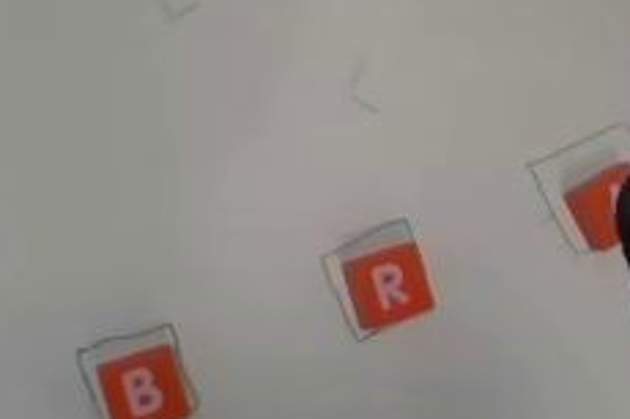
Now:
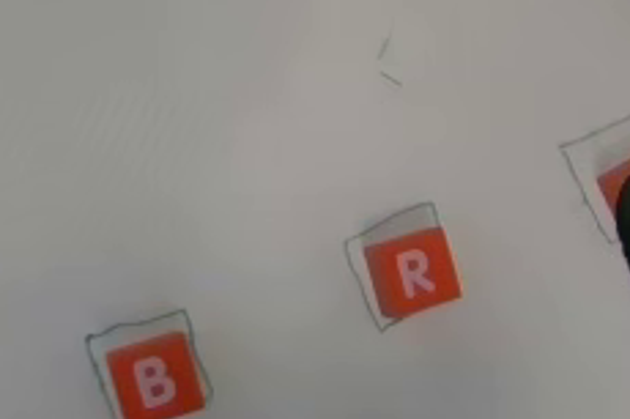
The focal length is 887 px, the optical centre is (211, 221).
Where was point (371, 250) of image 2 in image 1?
[347, 265]
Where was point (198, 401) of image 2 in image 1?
[185, 410]
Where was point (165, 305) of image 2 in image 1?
[152, 320]
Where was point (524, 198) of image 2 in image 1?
[494, 214]
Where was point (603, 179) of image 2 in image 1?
[570, 195]
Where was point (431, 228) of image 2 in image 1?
[405, 243]
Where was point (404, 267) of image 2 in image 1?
[379, 280]
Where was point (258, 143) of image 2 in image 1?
[239, 165]
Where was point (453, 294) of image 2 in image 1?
[427, 305]
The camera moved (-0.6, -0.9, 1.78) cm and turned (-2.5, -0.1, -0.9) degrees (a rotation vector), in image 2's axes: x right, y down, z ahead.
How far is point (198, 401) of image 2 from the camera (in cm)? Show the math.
Same point in image 1: (185, 410)
Lens distortion: small
With the camera's turn undone = (185, 410) rotated by (2.5, 0.1, 0.9) degrees = (184, 369)
Parallax in y = 369 − 401 = -32 px
Pixels from centre = 369 − 221 = 148 px
Depth = (focal length × move down − pixels from centre × move ahead) / parallax = (887 × (-0.9) − 148 × 1.78) / (-32) = (-798.3 − 263.44) / (-32) = -1061.74 / (-32) = 33.2 cm
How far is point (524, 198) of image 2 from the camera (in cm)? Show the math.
Same point in image 1: (494, 214)
Lens distortion: small
With the camera's turn undone = (494, 214) rotated by (2.5, 0.1, 0.9) degrees = (496, 180)
Parallax in x = 496 − 524 = -28 px
Pixels from centre = 496 − 211 = 285 px
Depth = (focal length × move right − pixels from centre × move ahead) / parallax = (887 × (-0.6) − 285 × 1.78) / (-28) = (-532.2 − 507.3) / (-28) = -1039.5 / (-28) = 37.1 cm
